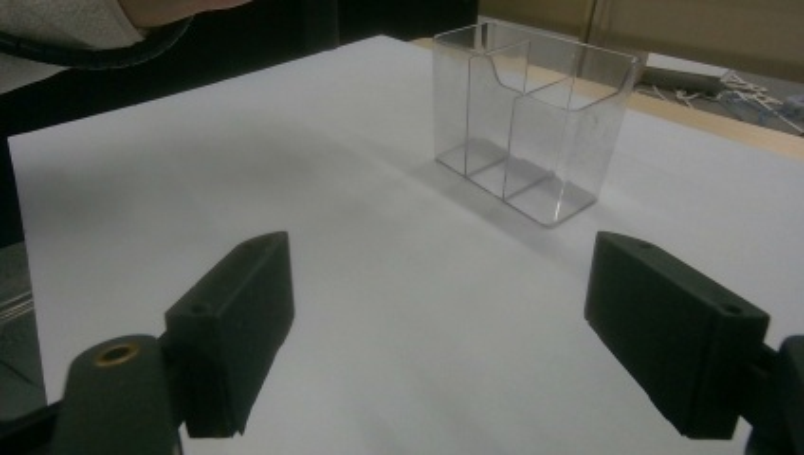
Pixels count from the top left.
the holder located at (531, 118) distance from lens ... 25.0 cm
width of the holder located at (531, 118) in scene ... 13.8 cm
